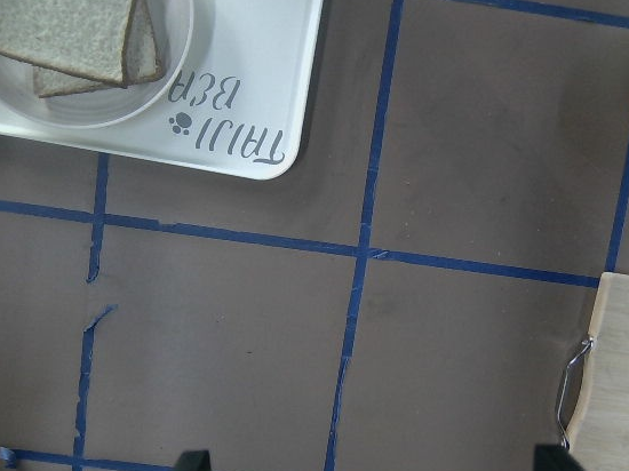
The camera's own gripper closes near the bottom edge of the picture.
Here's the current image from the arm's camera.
| the bread at 73,33 depth from viewpoint | 43.2 centimetres |
| wrist-cam TCP alignment to the bread at 73,33 | 22.3 centimetres left and 22.4 centimetres up |
